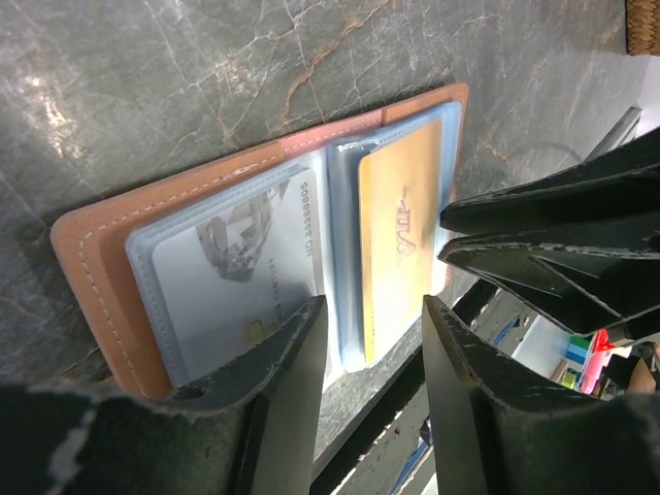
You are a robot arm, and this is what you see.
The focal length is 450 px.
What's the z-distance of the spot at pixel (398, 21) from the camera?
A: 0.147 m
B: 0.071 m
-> A: 0.147 m
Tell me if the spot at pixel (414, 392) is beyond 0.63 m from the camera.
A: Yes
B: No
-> B: No
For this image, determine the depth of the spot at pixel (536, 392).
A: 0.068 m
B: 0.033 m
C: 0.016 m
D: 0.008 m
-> A: 0.068 m
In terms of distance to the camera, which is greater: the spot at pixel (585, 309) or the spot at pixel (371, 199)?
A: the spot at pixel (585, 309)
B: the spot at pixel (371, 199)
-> A: the spot at pixel (585, 309)
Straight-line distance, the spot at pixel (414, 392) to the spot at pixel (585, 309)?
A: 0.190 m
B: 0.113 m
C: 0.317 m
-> B: 0.113 m
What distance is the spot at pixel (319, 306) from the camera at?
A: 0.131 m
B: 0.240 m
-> A: 0.131 m
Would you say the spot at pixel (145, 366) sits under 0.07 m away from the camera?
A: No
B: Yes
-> A: No
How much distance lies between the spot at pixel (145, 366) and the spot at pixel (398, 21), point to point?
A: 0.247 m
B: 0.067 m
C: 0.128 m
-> C: 0.128 m
